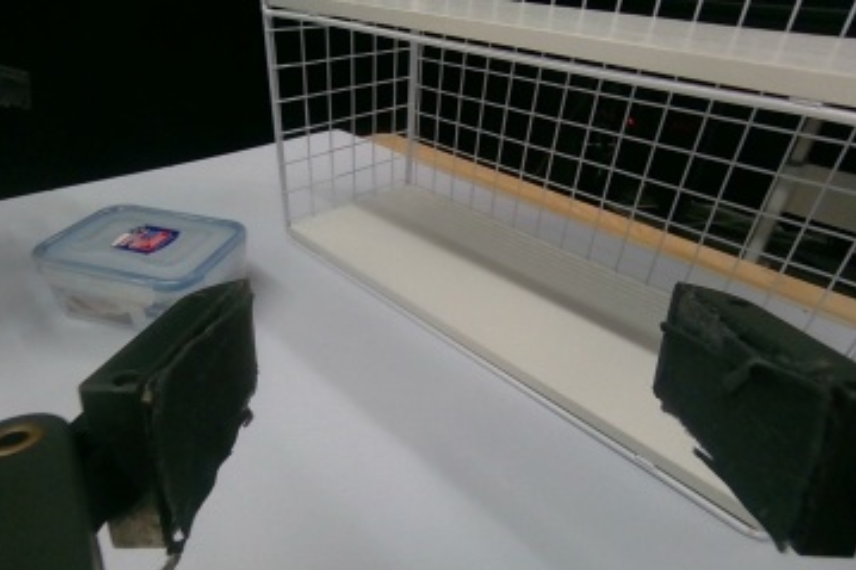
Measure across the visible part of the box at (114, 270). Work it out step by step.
Real span ≈ 12.1 cm
Endpoints: (58, 300), (219, 217)
Apparent span = √((219 − 58)² + (300 − 217)²) = 181 px
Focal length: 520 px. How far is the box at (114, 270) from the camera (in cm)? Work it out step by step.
Distance = focal length × real span ÷ apparent span = 520 × 12.1 ÷ 181 = 34.8 cm
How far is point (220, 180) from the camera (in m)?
0.584
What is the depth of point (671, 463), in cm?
26.6
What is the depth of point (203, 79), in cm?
112.4
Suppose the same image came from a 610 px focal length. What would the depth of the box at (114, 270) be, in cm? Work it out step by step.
Distance = focal length × real span ÷ apparent span = 610 × 12.1 ÷ 181 = 40.8 cm
